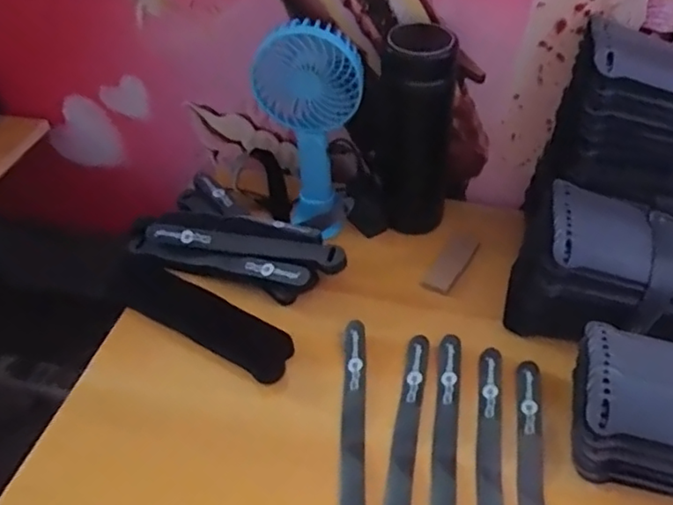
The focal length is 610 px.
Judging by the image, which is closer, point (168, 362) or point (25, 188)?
point (168, 362)

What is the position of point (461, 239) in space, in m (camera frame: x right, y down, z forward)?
(0.136, -0.014, 0.651)

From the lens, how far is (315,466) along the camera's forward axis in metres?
0.481

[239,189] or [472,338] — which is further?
[239,189]

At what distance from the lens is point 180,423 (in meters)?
0.535

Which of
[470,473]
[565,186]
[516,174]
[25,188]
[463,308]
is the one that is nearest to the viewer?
[470,473]

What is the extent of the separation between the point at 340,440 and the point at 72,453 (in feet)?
0.740

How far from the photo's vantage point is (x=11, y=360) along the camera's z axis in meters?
1.165

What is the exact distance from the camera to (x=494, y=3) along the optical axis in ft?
1.815

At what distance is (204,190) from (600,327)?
0.440 meters

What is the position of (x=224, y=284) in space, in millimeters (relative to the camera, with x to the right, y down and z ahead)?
(-110, 31, 611)

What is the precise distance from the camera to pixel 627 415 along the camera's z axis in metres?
0.406

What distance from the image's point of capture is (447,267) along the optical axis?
614 millimetres

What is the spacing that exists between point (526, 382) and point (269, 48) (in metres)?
0.369

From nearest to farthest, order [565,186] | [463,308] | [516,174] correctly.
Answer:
[565,186], [463,308], [516,174]

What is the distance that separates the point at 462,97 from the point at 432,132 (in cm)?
5.7

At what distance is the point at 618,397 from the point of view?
1.346 ft

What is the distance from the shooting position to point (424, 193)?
2.074 feet

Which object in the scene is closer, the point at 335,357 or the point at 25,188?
the point at 335,357

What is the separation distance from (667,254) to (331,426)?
31.2 cm

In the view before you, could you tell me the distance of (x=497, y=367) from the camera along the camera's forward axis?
52.5 cm

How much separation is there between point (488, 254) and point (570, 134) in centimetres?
15.3

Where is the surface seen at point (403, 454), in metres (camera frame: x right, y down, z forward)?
(0.053, 0.159, 0.479)
